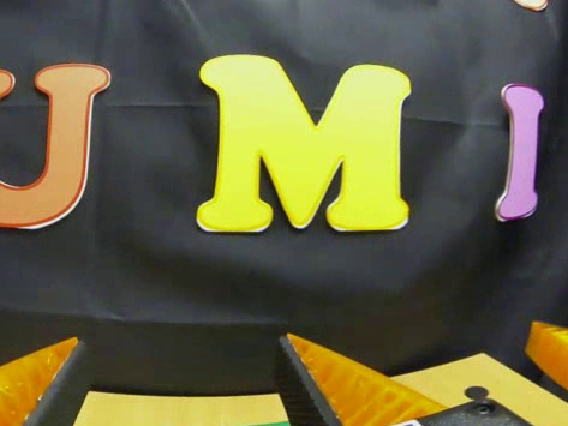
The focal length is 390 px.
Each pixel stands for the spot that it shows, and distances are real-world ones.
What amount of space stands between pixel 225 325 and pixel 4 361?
1.282 feet

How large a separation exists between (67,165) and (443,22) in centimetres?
71.5

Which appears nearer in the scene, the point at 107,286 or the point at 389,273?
the point at 107,286

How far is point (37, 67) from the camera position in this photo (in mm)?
454

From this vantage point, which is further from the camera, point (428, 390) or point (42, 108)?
point (428, 390)

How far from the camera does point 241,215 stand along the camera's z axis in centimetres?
52.9

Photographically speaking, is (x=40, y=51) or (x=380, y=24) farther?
(x=380, y=24)

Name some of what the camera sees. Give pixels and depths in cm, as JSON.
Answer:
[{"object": "black cloth wall", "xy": [168, 279], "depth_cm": 51.9}]

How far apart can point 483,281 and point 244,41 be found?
0.622 m

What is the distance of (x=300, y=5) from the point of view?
52.7 cm

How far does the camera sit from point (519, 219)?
0.619 metres

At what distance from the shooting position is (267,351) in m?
0.573

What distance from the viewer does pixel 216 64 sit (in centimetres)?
50.0

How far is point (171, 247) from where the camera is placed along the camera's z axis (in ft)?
1.687

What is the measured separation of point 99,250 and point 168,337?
0.183 meters

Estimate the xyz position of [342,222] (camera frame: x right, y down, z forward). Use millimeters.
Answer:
(87, 16, 562)

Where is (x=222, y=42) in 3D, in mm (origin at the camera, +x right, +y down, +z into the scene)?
(-78, -280, 503)

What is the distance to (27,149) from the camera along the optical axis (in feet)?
1.516
